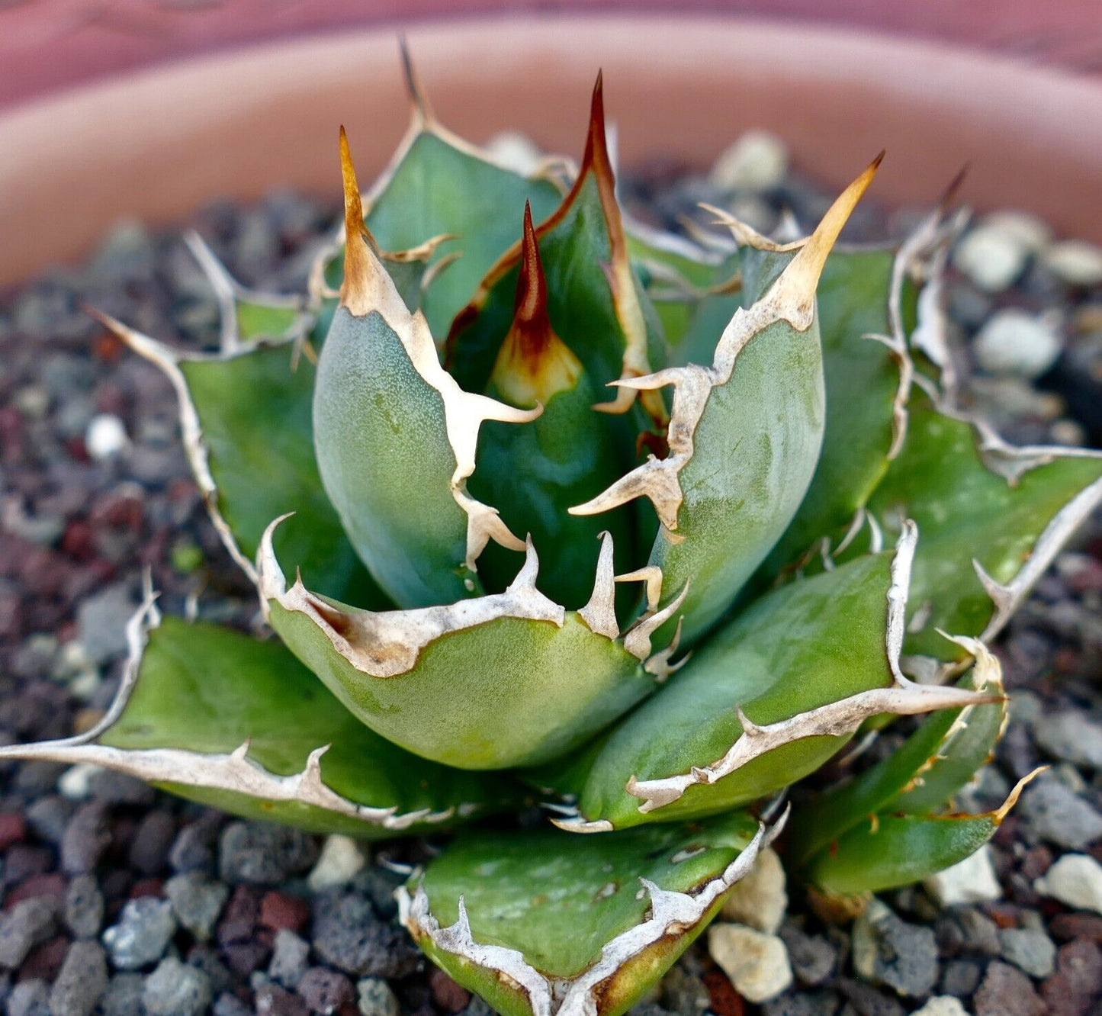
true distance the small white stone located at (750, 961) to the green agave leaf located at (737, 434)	5.3 cm
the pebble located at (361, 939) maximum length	1.1 cm
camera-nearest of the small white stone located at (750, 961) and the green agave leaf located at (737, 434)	The green agave leaf
